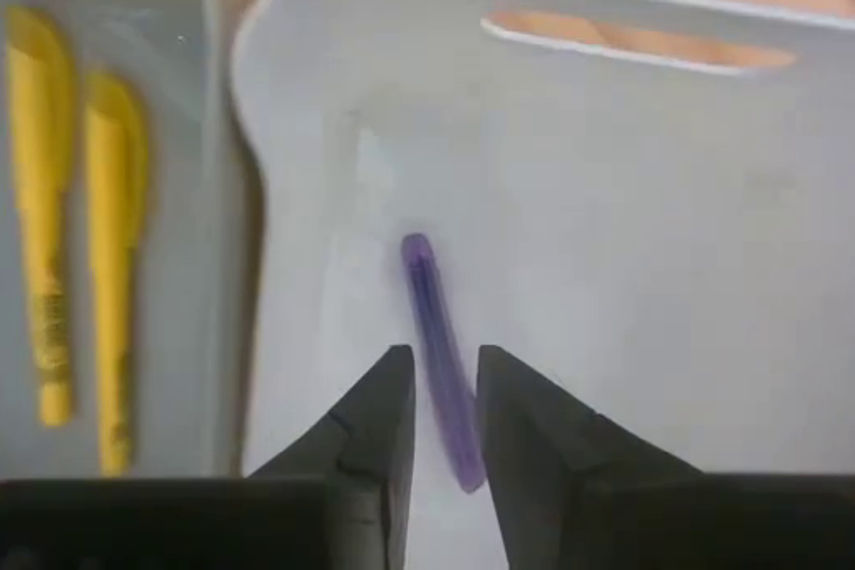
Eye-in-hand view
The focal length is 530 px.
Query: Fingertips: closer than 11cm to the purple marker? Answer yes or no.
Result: Yes
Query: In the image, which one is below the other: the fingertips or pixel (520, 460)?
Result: Pixel (520, 460)
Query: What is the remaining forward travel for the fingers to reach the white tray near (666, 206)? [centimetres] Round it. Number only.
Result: 6
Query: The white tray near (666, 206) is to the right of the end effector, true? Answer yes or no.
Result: Yes
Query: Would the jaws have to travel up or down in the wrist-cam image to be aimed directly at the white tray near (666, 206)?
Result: up
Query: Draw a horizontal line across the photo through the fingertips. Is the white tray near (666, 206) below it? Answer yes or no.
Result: No
